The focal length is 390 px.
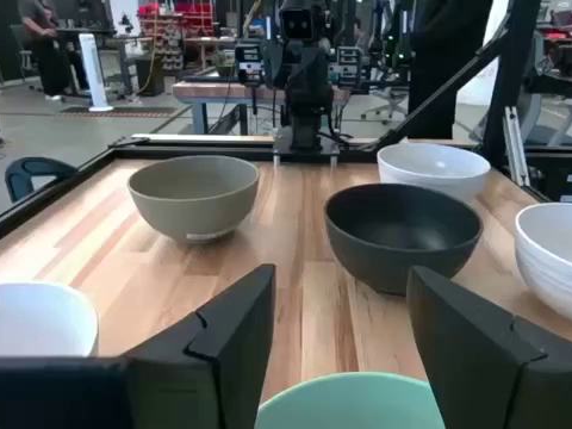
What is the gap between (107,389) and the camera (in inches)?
1.41

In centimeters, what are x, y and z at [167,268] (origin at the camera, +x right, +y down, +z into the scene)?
(-12.7, 5.8, 42.4)

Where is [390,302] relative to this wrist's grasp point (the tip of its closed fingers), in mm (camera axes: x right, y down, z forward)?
(83, 64, 257)

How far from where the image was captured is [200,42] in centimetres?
439.4

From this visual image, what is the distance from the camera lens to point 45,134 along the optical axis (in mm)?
4022

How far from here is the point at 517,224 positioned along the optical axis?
341 millimetres

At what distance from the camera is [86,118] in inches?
175.77

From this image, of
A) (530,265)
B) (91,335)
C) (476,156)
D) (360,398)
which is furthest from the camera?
(476,156)

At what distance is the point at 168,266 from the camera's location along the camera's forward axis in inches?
16.80

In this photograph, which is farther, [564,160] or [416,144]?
[564,160]

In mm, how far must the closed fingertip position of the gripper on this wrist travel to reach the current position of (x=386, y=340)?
239

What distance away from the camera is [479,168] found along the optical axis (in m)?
0.522

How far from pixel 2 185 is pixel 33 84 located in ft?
8.311

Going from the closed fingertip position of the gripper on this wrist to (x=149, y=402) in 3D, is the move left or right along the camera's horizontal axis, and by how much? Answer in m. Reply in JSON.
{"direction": "left", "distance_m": 0.031}

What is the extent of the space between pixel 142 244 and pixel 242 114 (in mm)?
1581

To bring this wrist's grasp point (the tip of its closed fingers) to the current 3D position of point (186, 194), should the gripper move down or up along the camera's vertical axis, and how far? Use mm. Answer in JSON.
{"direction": "up", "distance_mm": 46}

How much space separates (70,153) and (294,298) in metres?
3.647

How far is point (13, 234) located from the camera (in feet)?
1.633

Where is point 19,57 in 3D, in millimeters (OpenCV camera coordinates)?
(-3003, -1774, 4569)

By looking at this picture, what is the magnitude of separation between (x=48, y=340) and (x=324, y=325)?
20.8cm

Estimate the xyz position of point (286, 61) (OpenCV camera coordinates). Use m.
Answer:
(0.002, -0.231, 0.585)

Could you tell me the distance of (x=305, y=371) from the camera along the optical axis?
0.294 m

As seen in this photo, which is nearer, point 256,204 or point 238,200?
point 238,200

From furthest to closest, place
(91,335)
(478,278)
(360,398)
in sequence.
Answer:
(478,278)
(91,335)
(360,398)

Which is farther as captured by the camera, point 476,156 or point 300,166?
point 300,166

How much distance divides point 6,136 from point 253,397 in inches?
188.79

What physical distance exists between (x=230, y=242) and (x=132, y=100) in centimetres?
491.0
